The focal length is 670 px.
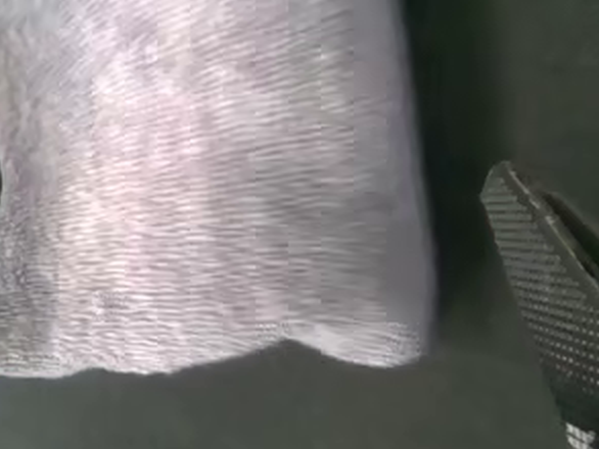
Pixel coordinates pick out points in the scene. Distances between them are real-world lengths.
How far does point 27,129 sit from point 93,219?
37 millimetres

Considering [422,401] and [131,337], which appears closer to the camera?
[131,337]

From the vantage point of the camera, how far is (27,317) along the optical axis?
0.628 ft

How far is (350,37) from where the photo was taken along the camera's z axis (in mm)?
147

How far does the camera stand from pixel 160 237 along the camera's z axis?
0.17 meters

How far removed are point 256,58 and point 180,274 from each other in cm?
5.7

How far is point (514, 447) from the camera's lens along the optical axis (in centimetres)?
20.0

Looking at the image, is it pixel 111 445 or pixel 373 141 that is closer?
pixel 373 141

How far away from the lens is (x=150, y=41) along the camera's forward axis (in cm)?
16.5

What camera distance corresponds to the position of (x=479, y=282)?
187 mm

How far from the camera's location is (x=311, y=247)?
0.16 m

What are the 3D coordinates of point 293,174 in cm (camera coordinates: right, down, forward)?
(-0.2, -1.2, 15.6)

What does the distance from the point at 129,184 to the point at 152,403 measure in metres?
0.13

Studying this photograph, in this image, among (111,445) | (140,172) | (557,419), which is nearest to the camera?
(140,172)

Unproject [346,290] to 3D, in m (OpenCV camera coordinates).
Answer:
(0.010, 0.015, 0.158)

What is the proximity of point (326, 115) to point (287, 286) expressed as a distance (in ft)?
0.14

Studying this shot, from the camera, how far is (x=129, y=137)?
172 mm

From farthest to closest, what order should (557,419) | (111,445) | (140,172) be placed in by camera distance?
1. (111,445)
2. (557,419)
3. (140,172)

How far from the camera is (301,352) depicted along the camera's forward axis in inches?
8.80

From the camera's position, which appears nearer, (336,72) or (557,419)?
(336,72)

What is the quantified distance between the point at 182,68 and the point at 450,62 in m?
0.07

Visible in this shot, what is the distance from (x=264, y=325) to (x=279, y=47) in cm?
6.6

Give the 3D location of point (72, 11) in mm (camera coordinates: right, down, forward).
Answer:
(-62, -59, 174)
